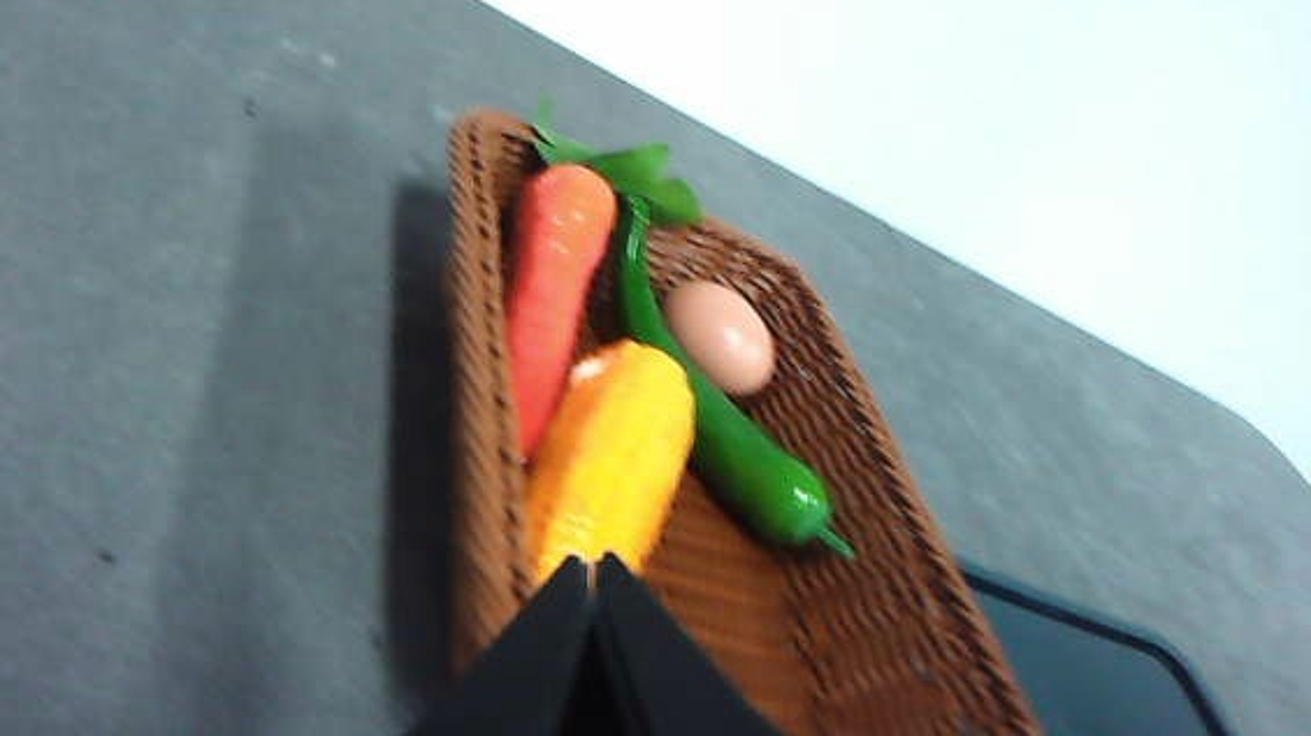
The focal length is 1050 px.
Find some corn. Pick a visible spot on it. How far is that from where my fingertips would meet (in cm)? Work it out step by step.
Where the fingertips would meet: pixel (601, 581), depth ≈ 12.3 cm
Corn: pixel (611, 456), depth ≈ 31.9 cm
Forward = object depth - fingertip depth = 31.9 - 12.3 = 19.6 cm
Right of the fingertips ≈ 0.5 cm
Down from the fingertips ≈ 0.9 cm
Straight-line distance = √(forward² + right² + down²) = √(19.6² + 0.5² + 0.9²) = 19.6 cm
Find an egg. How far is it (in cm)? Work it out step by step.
Pixel: (720, 335)
Edge pixels: (682, 285), (765, 382)
Size in pixels = √((765 - 682)² + (382 - 285)²) = 128 px
Physical size ≈ 5.7 cm
Depth = focal length × physical size / size in pixels = 1050 × 5.7 / 128 = 46.8 cm
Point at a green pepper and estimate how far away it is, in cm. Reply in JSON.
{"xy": [729, 442], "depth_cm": 40.9}
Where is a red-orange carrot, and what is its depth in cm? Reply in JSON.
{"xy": [553, 296], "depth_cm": 38.6}
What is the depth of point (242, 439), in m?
0.32
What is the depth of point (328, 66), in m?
0.54
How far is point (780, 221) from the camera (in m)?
0.76
